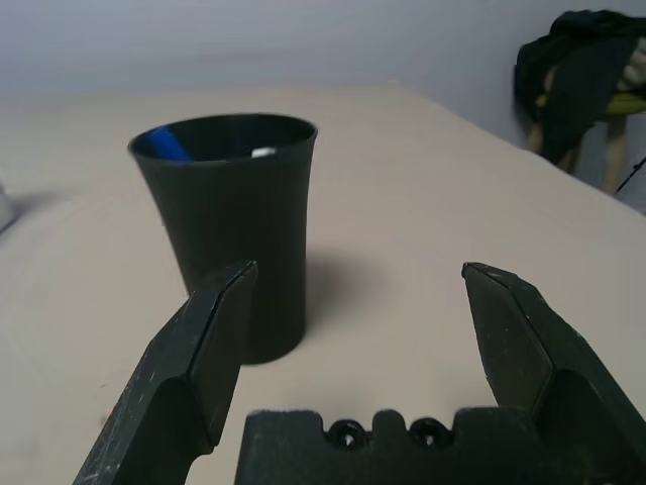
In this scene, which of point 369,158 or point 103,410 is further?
point 369,158

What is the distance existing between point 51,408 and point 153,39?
1.246 meters

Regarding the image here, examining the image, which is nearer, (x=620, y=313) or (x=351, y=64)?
(x=620, y=313)

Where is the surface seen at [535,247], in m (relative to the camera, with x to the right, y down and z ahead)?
(0.166, 0.004, 0.303)

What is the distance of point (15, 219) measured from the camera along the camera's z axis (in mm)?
379

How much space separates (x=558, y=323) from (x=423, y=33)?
4.794ft

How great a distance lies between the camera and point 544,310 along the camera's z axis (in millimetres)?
89

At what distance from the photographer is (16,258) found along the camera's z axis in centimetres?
31.5

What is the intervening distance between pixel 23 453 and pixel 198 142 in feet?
0.530

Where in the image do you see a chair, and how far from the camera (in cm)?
(612, 112), 120.3 cm

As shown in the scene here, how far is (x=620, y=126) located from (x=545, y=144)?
0.270 meters

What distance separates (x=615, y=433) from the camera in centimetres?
6.3

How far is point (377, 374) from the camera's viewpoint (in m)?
0.201

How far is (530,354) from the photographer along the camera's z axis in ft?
0.270

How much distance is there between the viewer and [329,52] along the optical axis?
129.0 centimetres

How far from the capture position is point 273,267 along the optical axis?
0.607ft

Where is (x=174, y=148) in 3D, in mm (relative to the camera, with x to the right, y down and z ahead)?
(-71, -46, 193)

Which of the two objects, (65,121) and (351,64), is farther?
(351,64)
